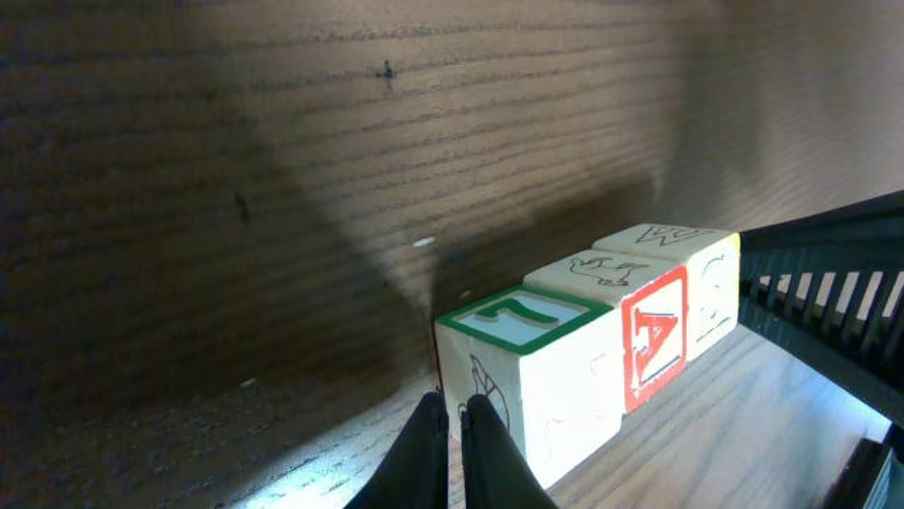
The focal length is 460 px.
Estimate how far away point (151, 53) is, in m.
0.069
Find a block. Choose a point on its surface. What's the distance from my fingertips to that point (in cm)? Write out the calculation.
Where the fingertips would meet: at (450, 418), depth ~ 9.5 cm
Block: at (701, 248), depth ~ 11.9 cm
Forward = object depth - fingertip depth = 11.9 - 9.5 = 2.4 cm
Right of the fingertips ~ 6.5 cm
Down from the fingertips ~ -3.6 cm
Total distance = sqrt(forward**2 + right**2 + down**2) = sqrt(2.4**2 + 6.5**2 + (-3.6)**2) = 7.8 cm
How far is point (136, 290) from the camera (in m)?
0.072
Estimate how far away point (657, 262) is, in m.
0.114
